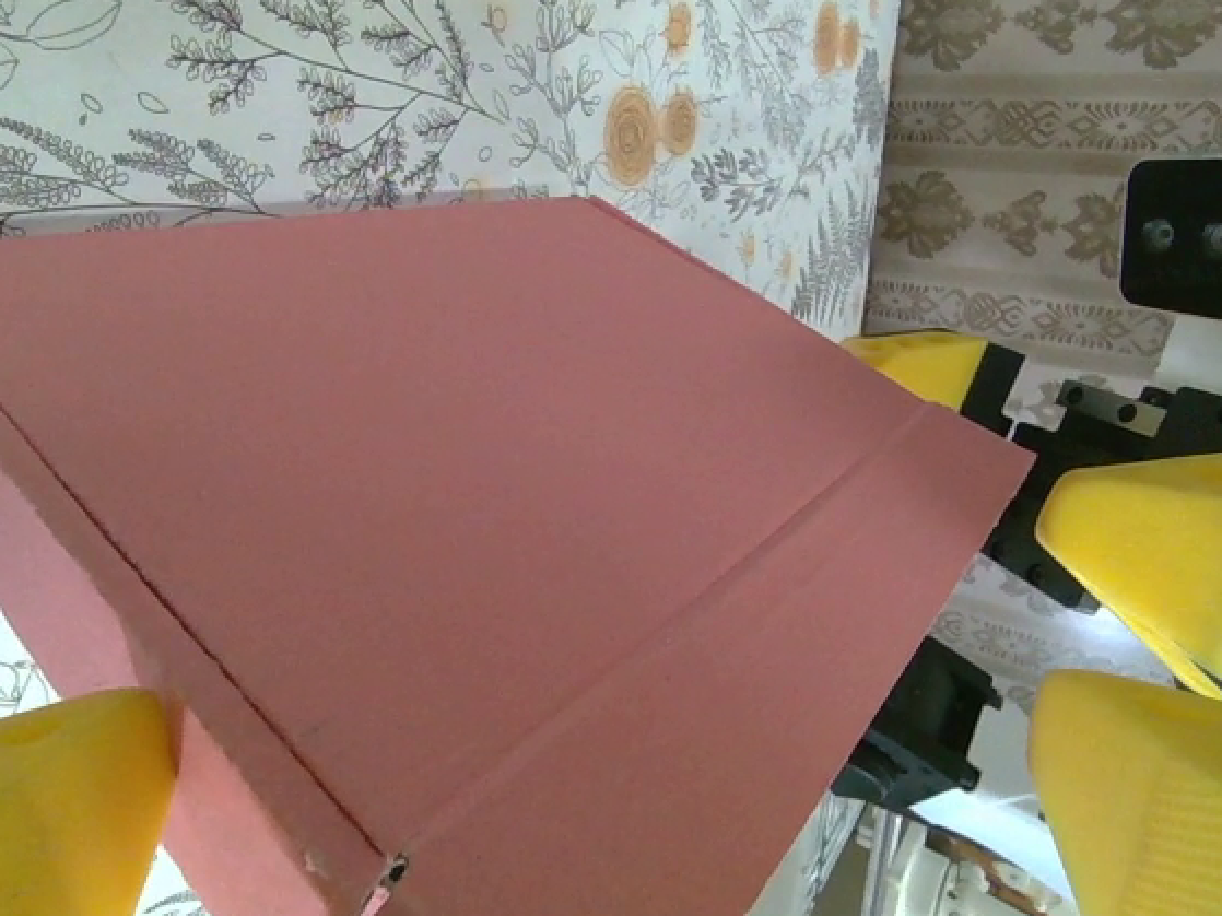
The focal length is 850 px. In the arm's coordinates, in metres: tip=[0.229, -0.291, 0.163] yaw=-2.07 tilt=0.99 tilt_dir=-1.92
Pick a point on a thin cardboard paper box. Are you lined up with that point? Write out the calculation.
Thin cardboard paper box: pixel (521, 560)
Going straight down, the gripper lands at: (539, 695)
Gap right in the picture ≈ 0.018 m (as if seen from straight overhead; perspective puts the point's pixel left of the landing spot)
Gap up in the picture ≈ 0.004 m
Picture right, in the arm's axes = (cos(yaw), sin(yaw)) = (cos(-2.07), sin(-2.07)) = (-0.479, -0.878)
Picture up, in the arm's axes = (-sin(yaw), cos(yaw)) = (0.878, -0.479)
Move = gap right * picture right + gap up * picture up = 0.018 * (-0.479, -0.878) + 0.004 * (0.878, -0.479) = (-0.005, -0.018) m
Target = tip + move = (0.229, -0.291) + (-0.005, -0.018) = (0.224, -0.309) m
Length of the move = sqrt((-0.005)^2 + (-0.018)^2) = 0.019 m
Lined up (within 0.02 m)? 0.019 < 0.02, so yes
